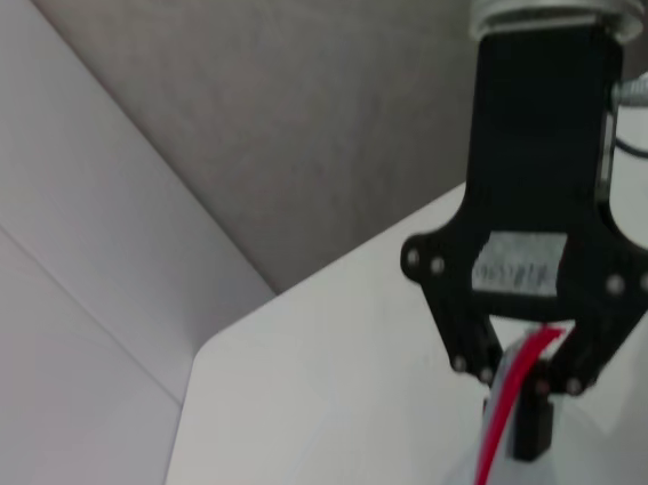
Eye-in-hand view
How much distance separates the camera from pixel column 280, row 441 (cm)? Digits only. 58.4
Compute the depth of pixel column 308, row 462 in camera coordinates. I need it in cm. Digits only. 53.9
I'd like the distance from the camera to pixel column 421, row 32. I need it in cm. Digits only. 88.8
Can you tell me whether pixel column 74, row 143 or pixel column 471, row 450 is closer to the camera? pixel column 471, row 450
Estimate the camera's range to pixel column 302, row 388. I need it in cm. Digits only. 62.2
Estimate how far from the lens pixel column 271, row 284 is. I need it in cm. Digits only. 111.3
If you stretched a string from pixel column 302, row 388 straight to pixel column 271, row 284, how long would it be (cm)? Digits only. 49.9
